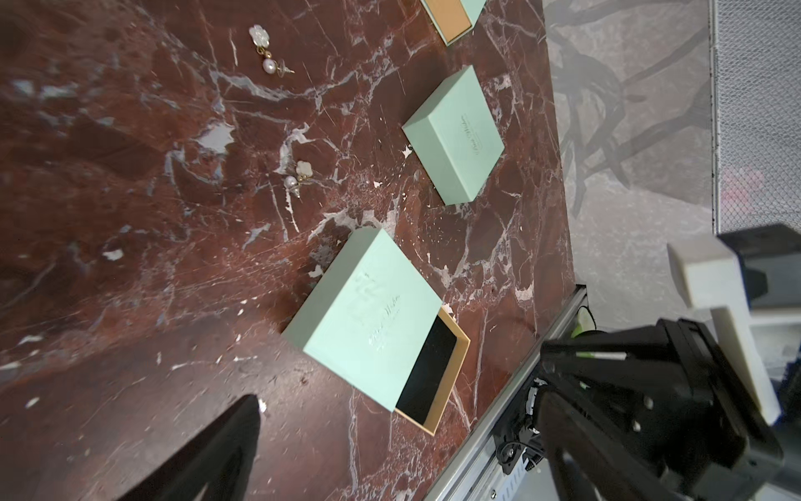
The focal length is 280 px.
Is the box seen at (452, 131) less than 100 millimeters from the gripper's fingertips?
Nope.
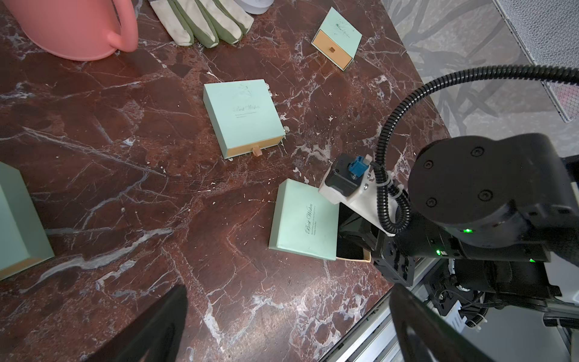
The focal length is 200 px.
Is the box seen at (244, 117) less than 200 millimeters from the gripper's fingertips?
Nope.
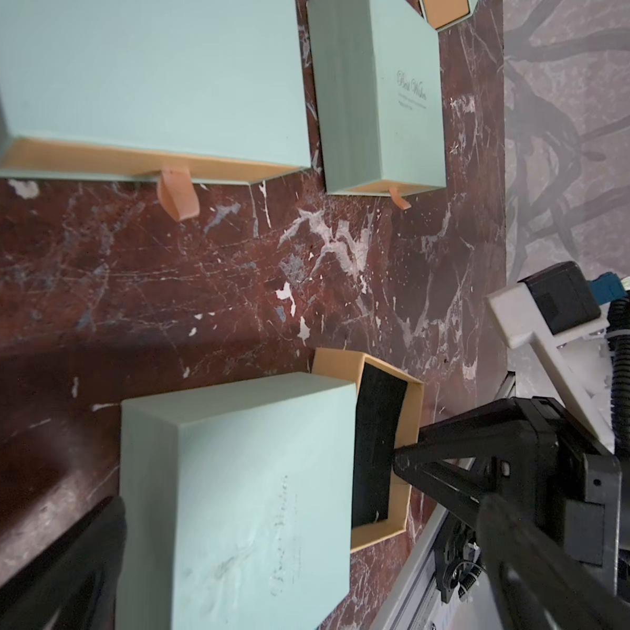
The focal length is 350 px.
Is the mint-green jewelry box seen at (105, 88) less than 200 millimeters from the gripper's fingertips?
Yep.
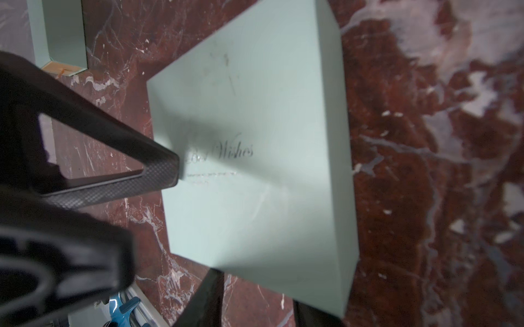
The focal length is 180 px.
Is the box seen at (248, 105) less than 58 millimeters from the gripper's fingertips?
Nope.
